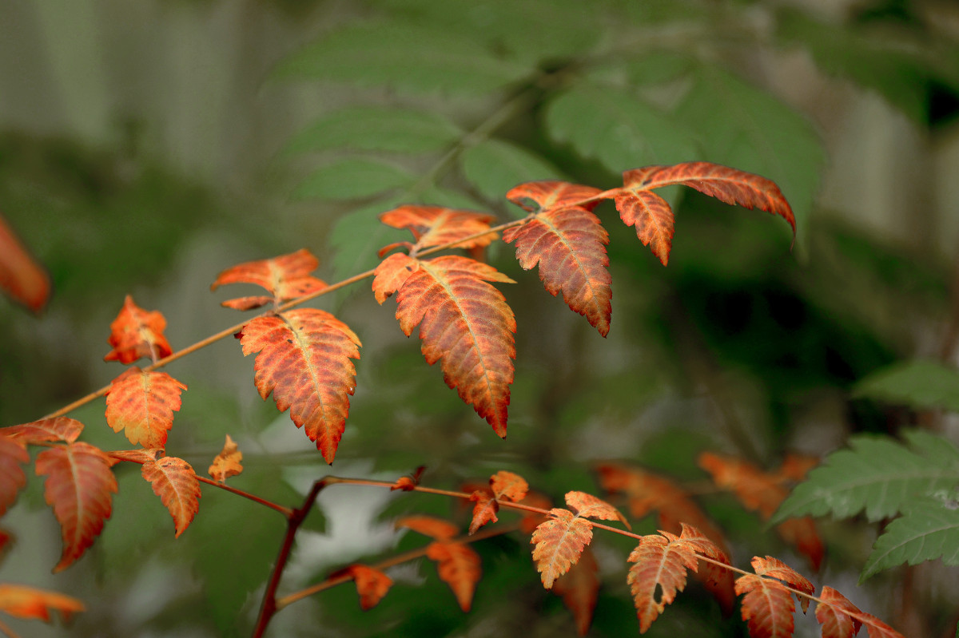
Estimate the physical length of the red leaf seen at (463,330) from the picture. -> 49mm
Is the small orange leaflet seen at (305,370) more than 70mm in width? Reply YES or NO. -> NO
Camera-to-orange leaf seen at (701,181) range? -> 197mm
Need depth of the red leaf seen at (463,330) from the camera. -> 177mm
